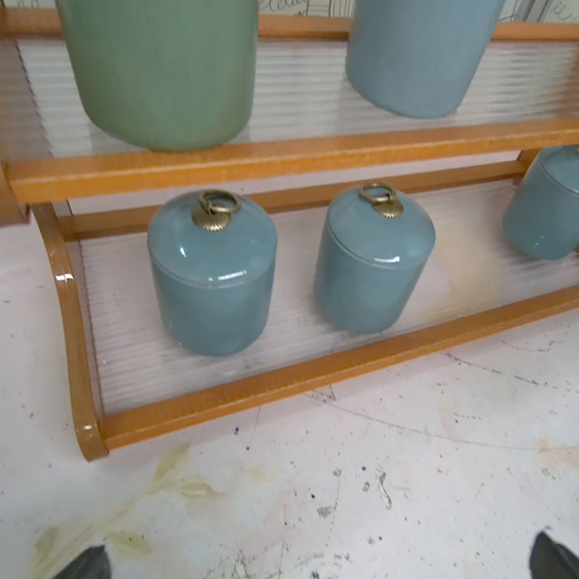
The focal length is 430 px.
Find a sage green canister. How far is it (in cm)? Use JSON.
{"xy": [158, 13], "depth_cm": 15.2}
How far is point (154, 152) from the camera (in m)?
0.19
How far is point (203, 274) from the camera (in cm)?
23.9
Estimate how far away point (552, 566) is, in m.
0.09
